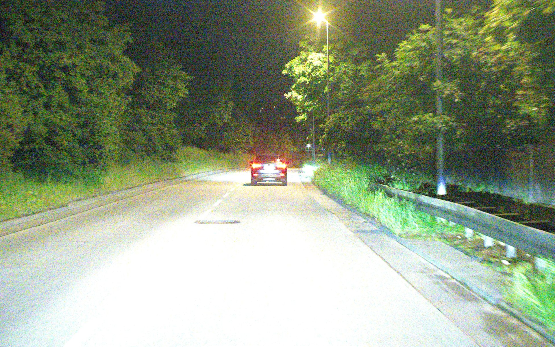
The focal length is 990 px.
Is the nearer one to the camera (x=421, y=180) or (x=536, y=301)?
(x=536, y=301)

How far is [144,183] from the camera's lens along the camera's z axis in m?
40.4

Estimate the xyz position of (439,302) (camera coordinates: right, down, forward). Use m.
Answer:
(1.66, 1.34, 10.04)

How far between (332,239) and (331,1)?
39698 mm

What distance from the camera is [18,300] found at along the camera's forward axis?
9967 mm

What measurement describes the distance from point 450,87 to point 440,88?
40cm

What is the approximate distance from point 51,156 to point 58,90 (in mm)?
2014

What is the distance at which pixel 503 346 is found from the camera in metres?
7.89

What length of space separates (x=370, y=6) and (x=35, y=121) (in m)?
32.1

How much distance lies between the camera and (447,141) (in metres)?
17.2

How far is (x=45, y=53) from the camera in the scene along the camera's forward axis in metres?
29.5

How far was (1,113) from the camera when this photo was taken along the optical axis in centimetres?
2248

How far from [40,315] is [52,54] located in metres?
21.4

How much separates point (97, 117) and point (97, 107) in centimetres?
39

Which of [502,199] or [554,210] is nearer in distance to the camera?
[554,210]

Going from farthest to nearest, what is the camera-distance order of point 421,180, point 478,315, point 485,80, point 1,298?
point 421,180 > point 485,80 > point 1,298 > point 478,315

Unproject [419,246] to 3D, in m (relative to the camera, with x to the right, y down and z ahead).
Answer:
(2.23, 1.17, 15.33)

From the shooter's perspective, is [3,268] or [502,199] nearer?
[3,268]

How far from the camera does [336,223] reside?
20.9m

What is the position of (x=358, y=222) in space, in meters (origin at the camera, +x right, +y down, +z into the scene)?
(1.75, 1.10, 20.97)

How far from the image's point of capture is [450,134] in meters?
16.6

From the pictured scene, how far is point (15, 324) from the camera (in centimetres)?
861

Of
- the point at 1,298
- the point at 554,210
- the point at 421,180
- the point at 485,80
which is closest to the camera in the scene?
the point at 1,298
